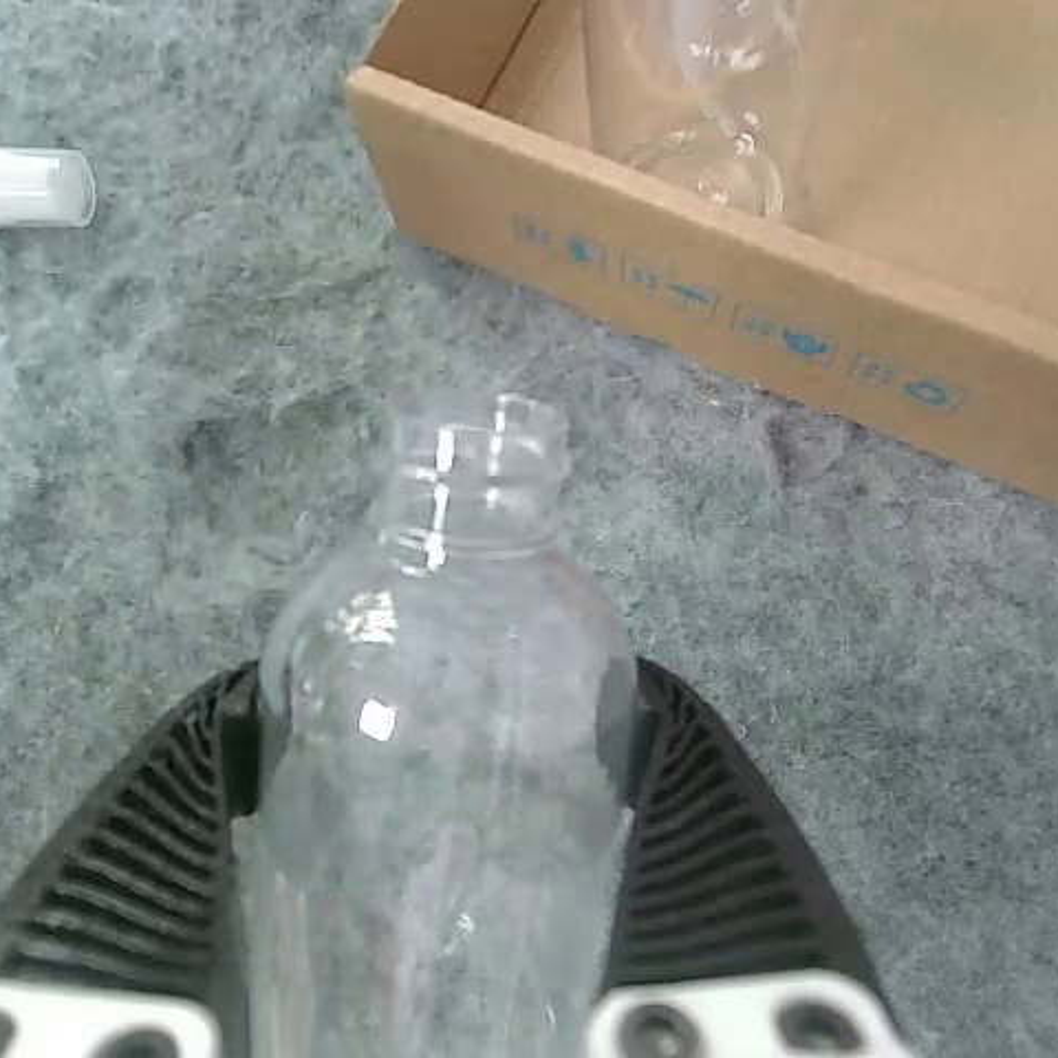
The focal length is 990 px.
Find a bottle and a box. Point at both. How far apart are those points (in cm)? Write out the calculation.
Bottle: at (697, 93), depth ≈ 24.3 cm
Box: at (970, 303), depth ≈ 16.4 cm
Difference in the image plane ≈ 7.5 cm
Depth difference = 24.3 − 16.4 = 7.9 cm
Distance = √(difference in the image plane² + depth difference²) = √(7.5² + 7.9²) = 10.9 cm
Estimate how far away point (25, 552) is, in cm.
24.0
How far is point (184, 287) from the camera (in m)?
0.244
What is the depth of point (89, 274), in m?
0.250
